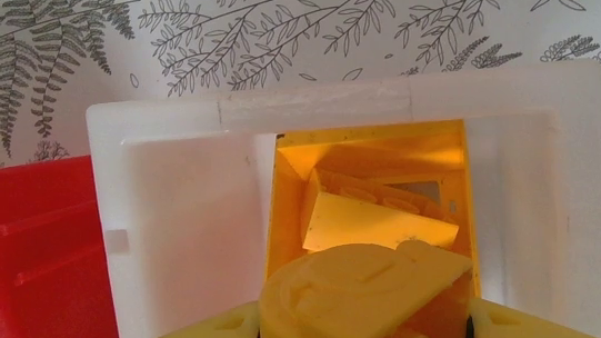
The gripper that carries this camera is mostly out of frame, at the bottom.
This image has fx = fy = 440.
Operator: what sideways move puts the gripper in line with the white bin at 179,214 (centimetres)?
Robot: Left by 5.3 cm.
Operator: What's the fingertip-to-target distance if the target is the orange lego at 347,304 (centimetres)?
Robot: 2.8 cm.
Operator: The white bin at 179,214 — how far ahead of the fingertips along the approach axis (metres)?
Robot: 0.037 m.
